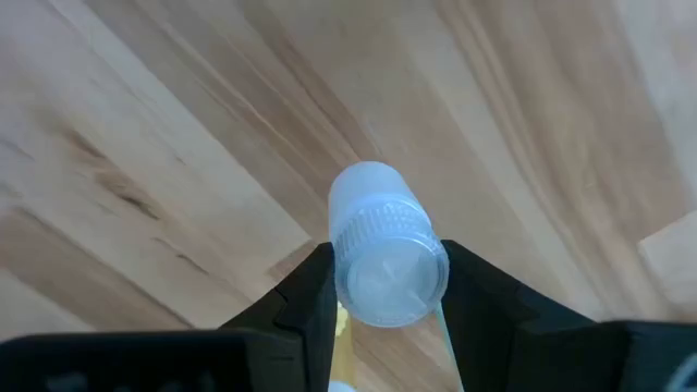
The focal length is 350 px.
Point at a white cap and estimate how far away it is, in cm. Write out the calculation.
Location: (390, 257)
Edges: (335, 249), (436, 237)
Size in the image = √((436 − 335)² + (249 − 237)²) = 102 px
Real size ≈ 2.7 cm
Depth = focal length × real size ÷ size in the image = 350 × 2.7 ÷ 102 = 9.3 cm
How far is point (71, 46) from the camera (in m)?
0.140
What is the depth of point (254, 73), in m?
0.149
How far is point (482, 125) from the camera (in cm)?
16.3
